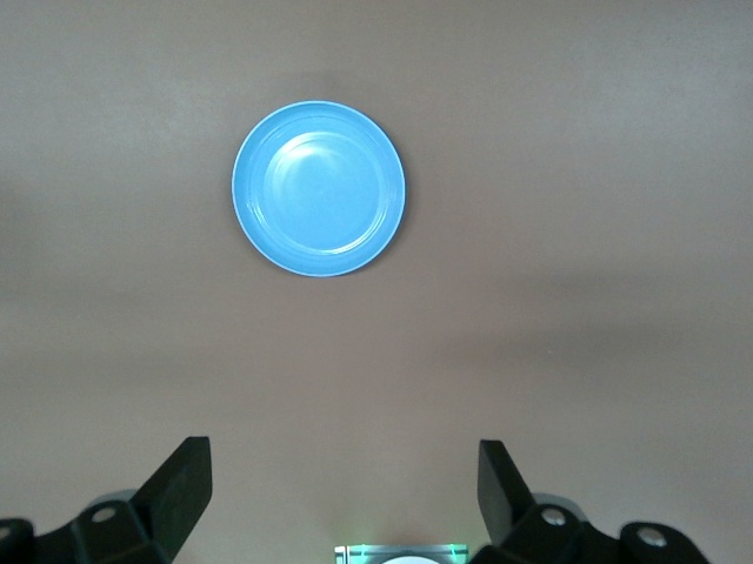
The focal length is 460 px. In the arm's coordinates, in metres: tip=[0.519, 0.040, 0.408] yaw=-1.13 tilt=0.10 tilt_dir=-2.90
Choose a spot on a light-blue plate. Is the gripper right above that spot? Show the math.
Light-blue plate: pixel (318, 173)
Going straight down, the gripper lands at: (373, 260)
Offset right in the picture: about -0.064 m
Offset up in the picture: about 0.106 m
Picture right, in the arm's axes = (cos(yaw), sin(yaw)) = (cos(-1.13), sin(-1.13)) = (0.427, -0.904)
Picture up, in the arm's axes = (-sin(yaw), cos(yaw)) = (0.904, 0.427)
Move = offset right * picture right + offset up * picture up = -0.064 * (0.427, -0.904) + 0.106 * (0.904, 0.427) = (0.068, 0.103) m
New position = tip + move = (0.519, 0.040) + (0.068, 0.103) = (0.587, 0.143) m
Length of the move = sqrt(0.068^2 + 0.103^2) = 0.123 m
Lined up (within 0.02 m)? 0.123 >= 0.02, so no
